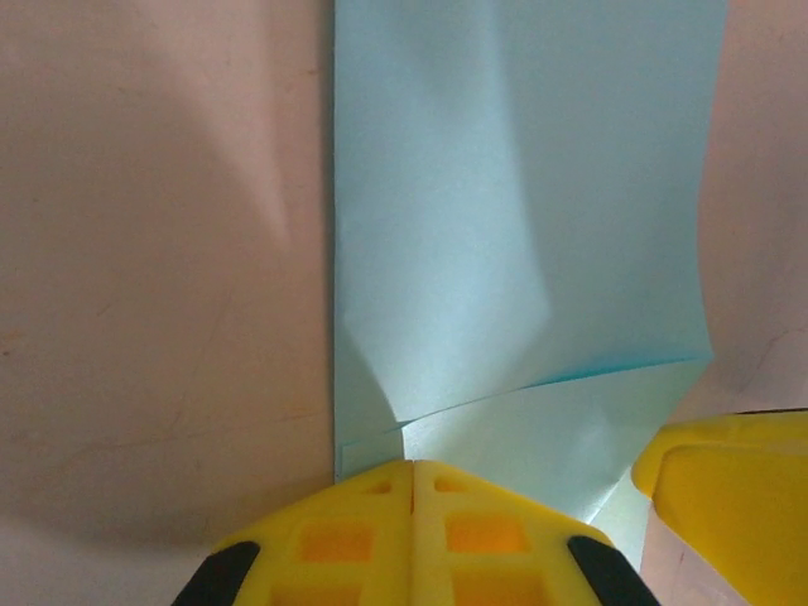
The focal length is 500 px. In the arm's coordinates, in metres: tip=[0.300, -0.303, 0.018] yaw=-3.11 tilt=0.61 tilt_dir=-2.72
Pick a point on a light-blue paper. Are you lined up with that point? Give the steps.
Light-blue paper: pixel (520, 340)
Going straight down, the gripper lands at: (410, 484)
Error right in the image ≈ 0.026 m
Error up in the image ≈ 0.024 m
Image right, in the arm's axes = (cos(yaw), sin(yaw)) = (cos(-3.11), sin(-3.11)) = (-1.000, -0.032)
Image up, in the arm's axes = (-sin(yaw), cos(yaw)) = (0.032, -1.000)
Move = error right * image right + error up * image up = 0.026 * (-1.000, -0.032) + 0.024 * (0.032, -1.000) = (-0.025, -0.025) m
Target = tip + move = (0.300, -0.303) + (-0.025, -0.025) = (0.275, -0.328) m
Distance to move = sqrt((-0.025)^2 + (-0.025)^2) = 0.035 m
Lined up (within 0.02 m)? 0.035 >= 0.02, so no
